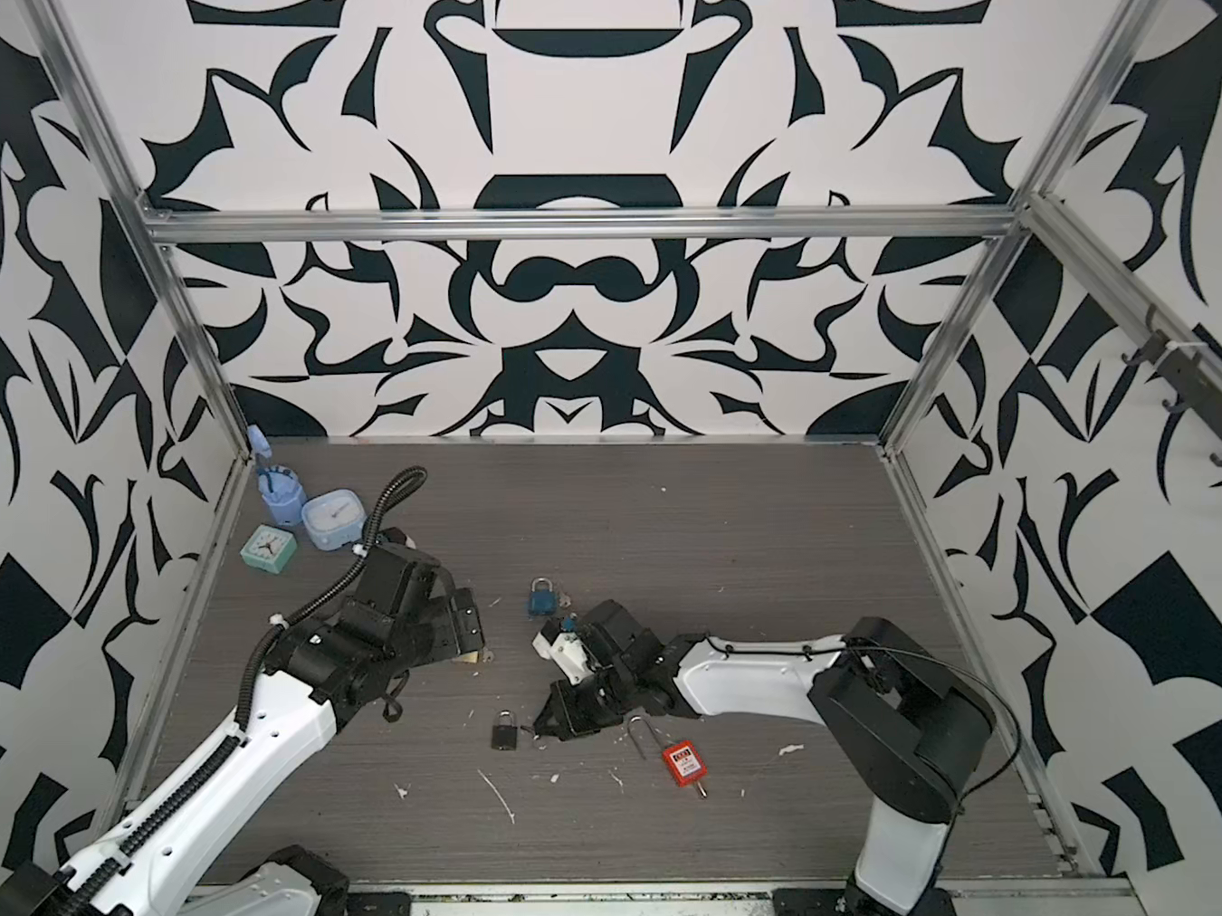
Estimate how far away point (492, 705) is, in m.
0.921
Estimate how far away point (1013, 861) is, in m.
0.828
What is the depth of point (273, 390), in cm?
122.1
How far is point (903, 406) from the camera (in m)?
1.219
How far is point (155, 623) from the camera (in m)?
1.012
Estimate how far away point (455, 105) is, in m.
0.852
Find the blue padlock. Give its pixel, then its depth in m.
(541, 603), 1.017 m
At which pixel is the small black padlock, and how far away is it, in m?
(505, 734), 0.888 m
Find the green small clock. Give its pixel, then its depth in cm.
(268, 548), 105.7 cm
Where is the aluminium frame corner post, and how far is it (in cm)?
(45, 5), 75.1 cm
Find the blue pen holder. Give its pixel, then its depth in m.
(283, 492), 1.061 m
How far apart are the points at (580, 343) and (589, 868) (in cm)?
77.5
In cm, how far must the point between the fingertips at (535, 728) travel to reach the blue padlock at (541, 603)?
19.4
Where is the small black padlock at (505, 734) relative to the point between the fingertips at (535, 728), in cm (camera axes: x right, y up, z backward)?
-3.9, -0.8, -0.1
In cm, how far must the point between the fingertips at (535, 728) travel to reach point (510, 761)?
5.2
